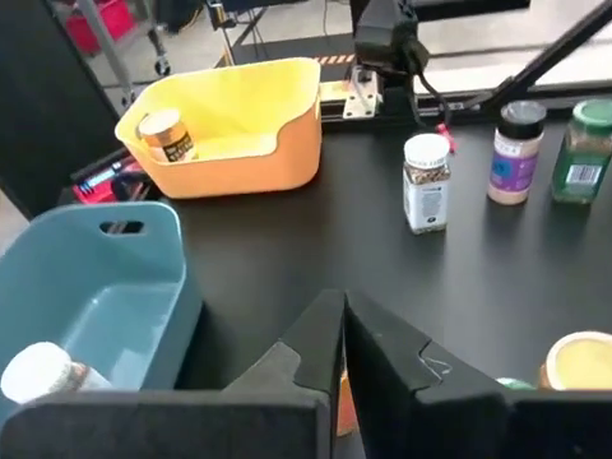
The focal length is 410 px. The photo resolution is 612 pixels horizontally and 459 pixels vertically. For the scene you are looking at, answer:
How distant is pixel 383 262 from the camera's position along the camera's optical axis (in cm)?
46.9

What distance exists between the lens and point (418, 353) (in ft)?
0.227

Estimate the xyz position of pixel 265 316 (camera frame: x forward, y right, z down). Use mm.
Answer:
(444, -43, 94)

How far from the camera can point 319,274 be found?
1.550ft

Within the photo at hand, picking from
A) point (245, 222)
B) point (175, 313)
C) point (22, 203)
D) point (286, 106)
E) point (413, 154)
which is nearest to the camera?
point (175, 313)

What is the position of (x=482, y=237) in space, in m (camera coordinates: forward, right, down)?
(0.468, 0.200, 0.010)

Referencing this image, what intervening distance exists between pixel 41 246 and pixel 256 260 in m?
0.234

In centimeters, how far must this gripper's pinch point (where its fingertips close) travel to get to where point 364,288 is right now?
34.4

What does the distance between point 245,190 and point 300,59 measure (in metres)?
0.215

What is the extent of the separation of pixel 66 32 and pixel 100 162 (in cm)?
52.7

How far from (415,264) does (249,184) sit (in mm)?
252

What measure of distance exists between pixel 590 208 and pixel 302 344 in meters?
0.514

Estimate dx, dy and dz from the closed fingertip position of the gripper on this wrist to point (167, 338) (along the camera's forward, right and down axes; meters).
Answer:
(0.258, -0.134, 0.078)

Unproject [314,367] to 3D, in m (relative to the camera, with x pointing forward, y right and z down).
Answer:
(0.064, 0.001, 0.022)

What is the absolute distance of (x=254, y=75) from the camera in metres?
0.639

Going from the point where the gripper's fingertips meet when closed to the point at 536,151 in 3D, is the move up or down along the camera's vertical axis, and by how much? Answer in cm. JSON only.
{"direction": "up", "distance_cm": 10.5}

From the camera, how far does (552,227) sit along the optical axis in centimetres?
45.9

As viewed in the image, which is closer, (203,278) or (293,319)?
(293,319)

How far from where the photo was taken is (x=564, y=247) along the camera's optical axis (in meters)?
0.438

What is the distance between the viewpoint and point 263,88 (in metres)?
0.650

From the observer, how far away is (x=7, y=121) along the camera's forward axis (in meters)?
1.475

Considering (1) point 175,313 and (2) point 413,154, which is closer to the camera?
(1) point 175,313

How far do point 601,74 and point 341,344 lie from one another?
769 millimetres

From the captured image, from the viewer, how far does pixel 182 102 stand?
676 millimetres

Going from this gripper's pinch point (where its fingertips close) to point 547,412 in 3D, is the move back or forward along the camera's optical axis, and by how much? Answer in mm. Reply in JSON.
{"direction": "back", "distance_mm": 75}

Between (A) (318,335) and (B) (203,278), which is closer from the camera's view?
(A) (318,335)

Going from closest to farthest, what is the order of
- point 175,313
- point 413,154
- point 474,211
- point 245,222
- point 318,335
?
point 318,335, point 175,313, point 413,154, point 474,211, point 245,222
